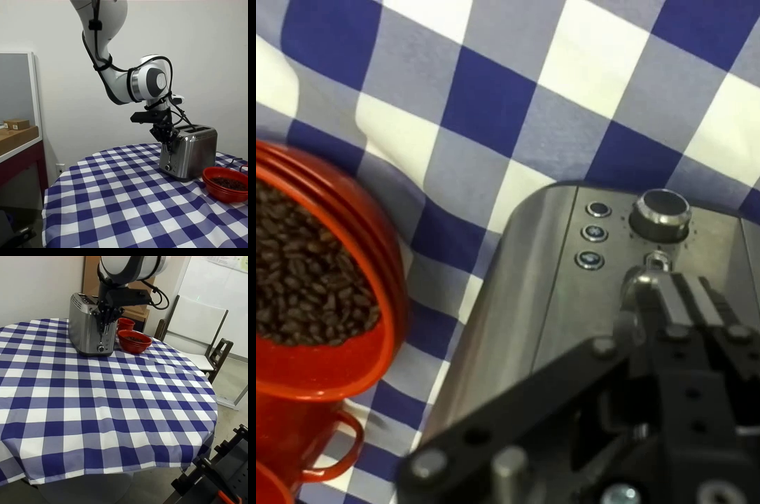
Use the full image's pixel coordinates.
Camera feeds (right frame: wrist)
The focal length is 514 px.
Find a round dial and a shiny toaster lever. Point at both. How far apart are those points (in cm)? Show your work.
Round dial: at (661, 214), depth ≈ 21.1 cm
Shiny toaster lever: at (636, 280), depth ≈ 18.5 cm
Offset across the image ≈ 2.9 cm
Depth offset = 21.1 − 18.5 = 2.6 cm
Total distance = √(offset across the image² + depth offset²) = √(2.9² + 2.6²) = 3.9 cm
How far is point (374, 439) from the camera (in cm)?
42.3
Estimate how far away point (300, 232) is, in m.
0.279
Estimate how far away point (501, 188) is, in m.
0.278
